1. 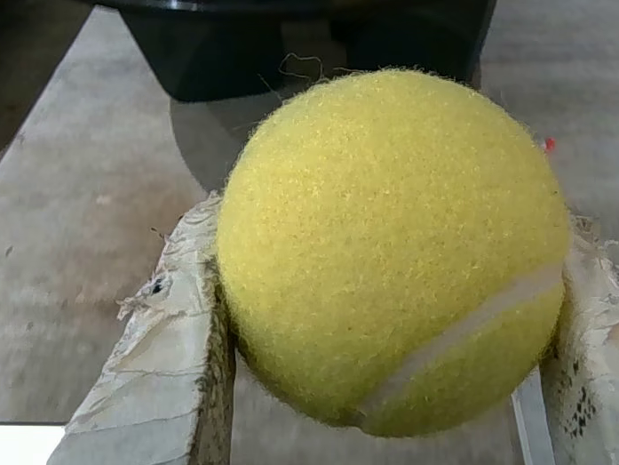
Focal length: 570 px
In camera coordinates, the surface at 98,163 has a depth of 1.086 m.
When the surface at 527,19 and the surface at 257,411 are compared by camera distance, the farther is the surface at 527,19.
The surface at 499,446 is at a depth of 0.696 m.
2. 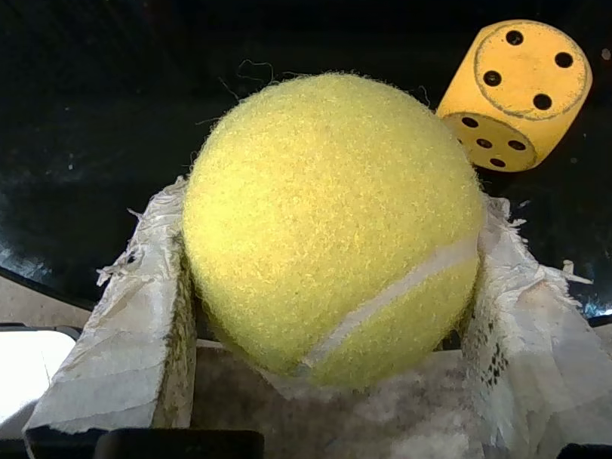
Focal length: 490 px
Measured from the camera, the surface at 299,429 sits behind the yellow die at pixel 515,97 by 0.436 m.
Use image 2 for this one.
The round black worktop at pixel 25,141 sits 0.249 m from the camera.
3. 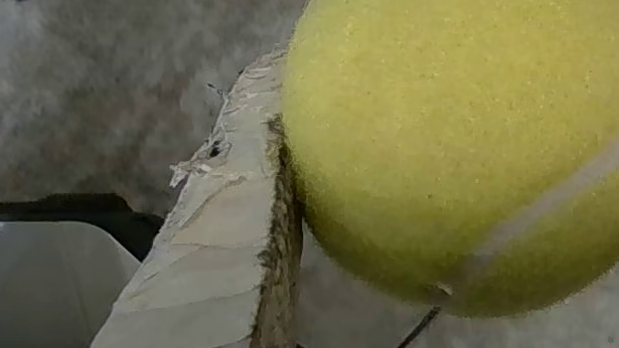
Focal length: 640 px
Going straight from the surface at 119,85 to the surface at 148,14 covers 0.079 m.
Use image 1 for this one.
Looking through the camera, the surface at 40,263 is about 0.950 m away.
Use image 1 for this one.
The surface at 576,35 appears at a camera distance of 1.195 m.
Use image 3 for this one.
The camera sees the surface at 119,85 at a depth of 0.692 m.
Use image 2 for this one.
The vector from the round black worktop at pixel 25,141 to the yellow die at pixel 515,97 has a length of 0.239 m.
